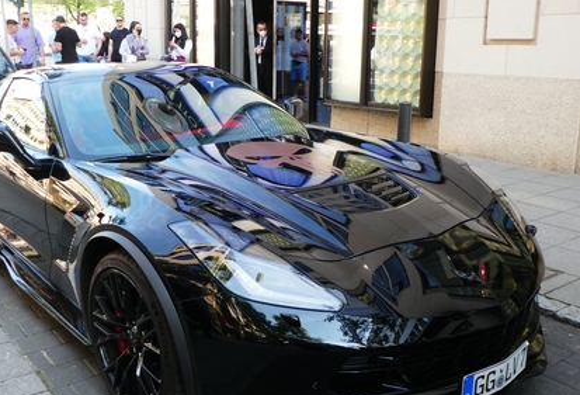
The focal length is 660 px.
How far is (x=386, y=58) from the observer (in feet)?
31.7

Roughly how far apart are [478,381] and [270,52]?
11.5 metres

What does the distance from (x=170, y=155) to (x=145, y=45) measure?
11.8m

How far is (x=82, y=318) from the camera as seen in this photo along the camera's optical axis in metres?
3.11

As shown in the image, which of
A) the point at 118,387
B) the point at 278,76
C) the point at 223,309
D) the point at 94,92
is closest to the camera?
the point at 223,309

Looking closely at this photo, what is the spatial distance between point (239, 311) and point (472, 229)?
1.15 m

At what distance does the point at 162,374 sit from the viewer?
98.7 inches

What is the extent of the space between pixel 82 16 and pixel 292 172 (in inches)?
643

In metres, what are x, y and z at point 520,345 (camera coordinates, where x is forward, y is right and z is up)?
(2.64, 0.91, -0.58)

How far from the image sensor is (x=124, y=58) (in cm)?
1468

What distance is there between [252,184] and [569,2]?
580cm

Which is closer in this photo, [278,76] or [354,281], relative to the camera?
[354,281]

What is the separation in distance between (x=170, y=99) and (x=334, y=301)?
1976mm

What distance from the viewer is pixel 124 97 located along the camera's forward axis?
370 centimetres

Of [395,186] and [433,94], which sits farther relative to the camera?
[433,94]

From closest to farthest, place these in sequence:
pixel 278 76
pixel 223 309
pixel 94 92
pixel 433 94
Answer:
1. pixel 223 309
2. pixel 94 92
3. pixel 433 94
4. pixel 278 76

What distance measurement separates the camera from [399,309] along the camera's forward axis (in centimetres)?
227

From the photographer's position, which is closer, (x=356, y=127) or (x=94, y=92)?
(x=94, y=92)

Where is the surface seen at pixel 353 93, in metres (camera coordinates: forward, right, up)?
(10.37, 0.99, 1.64)

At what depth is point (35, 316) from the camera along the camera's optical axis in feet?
12.8

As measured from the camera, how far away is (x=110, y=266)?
2753mm

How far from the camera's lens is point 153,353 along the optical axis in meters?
2.61

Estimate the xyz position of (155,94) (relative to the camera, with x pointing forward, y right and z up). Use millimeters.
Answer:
(3770, -782, 594)
